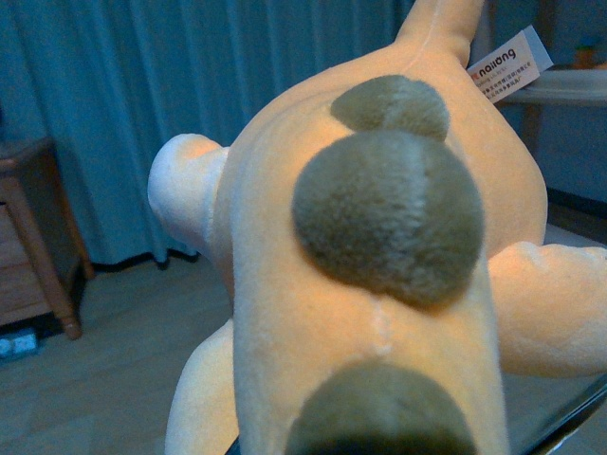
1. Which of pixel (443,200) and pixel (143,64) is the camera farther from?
Pixel (143,64) is further.
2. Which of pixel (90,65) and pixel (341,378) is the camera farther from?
Pixel (90,65) is further.
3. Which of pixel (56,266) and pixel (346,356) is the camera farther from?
Pixel (56,266) is further.
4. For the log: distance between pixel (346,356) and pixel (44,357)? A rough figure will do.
~117 centimetres
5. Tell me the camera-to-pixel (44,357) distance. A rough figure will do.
It's 98 centimetres away.
